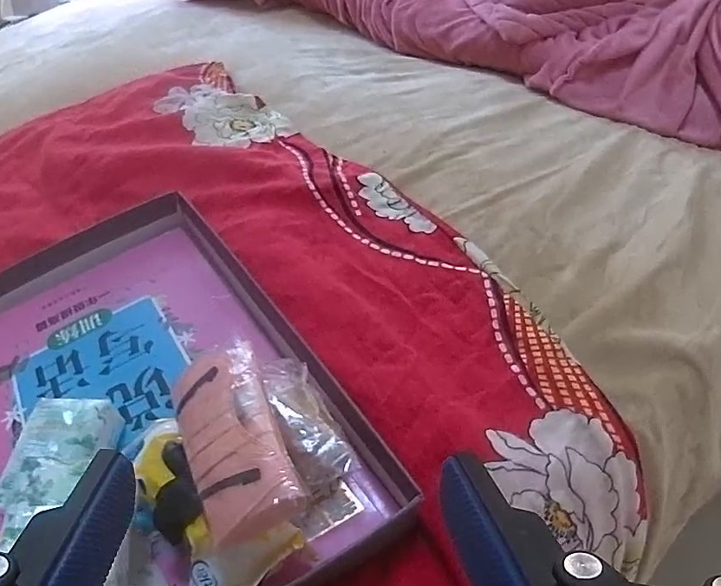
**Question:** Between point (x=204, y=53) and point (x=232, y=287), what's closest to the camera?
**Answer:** Point (x=232, y=287).

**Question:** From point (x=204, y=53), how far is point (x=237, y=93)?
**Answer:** Just about 20.1cm.

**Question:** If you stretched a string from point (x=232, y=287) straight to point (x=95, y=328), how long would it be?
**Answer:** Roughly 10.0cm in a straight line.

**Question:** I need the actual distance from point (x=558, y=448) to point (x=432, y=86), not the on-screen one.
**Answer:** Around 45.7cm, point to point.

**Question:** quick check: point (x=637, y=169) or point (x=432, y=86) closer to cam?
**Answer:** Point (x=637, y=169).

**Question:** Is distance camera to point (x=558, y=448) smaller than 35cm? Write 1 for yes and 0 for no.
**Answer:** 1

